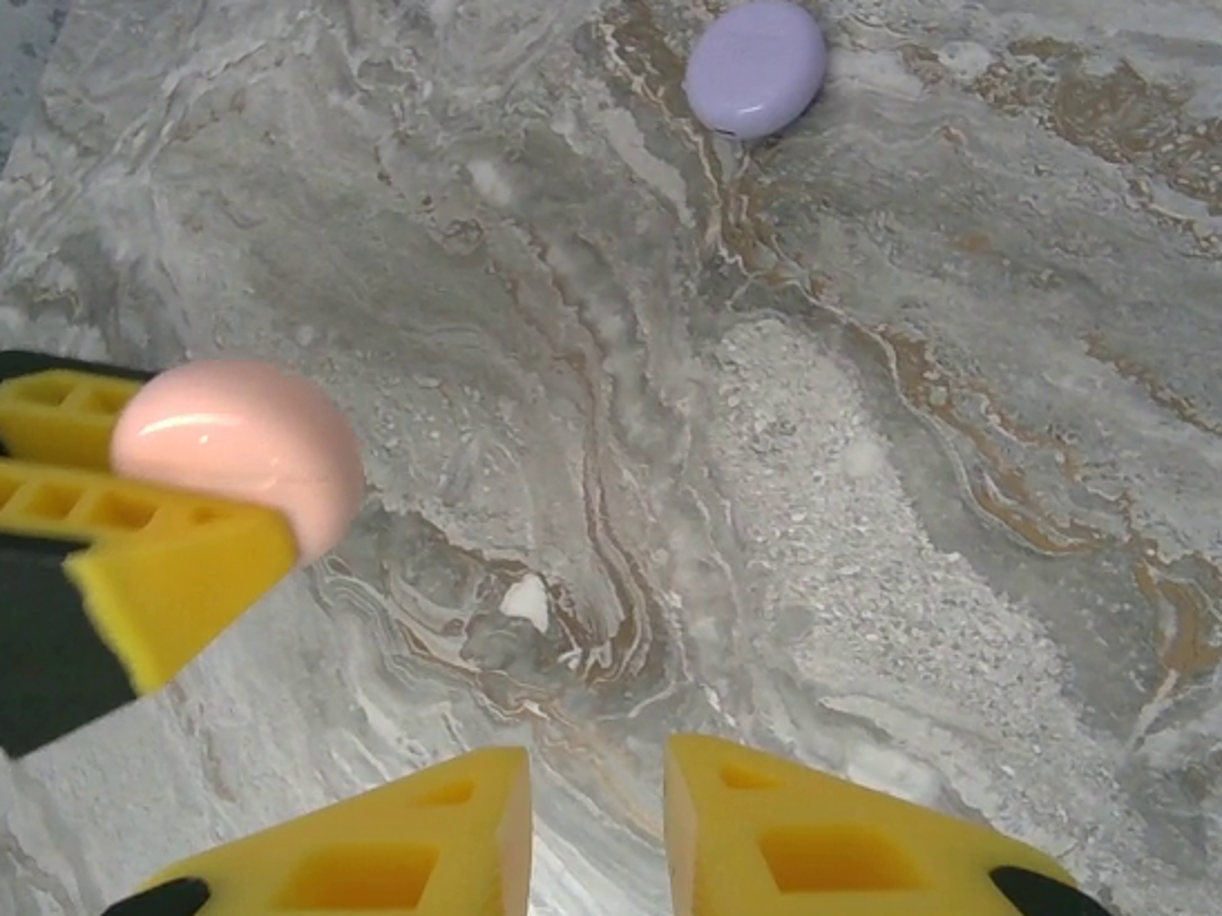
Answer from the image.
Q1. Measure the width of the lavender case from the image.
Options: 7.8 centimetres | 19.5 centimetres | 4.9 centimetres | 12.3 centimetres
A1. 4.9 centimetres

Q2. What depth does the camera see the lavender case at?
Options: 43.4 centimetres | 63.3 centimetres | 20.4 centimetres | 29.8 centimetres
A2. 29.8 centimetres

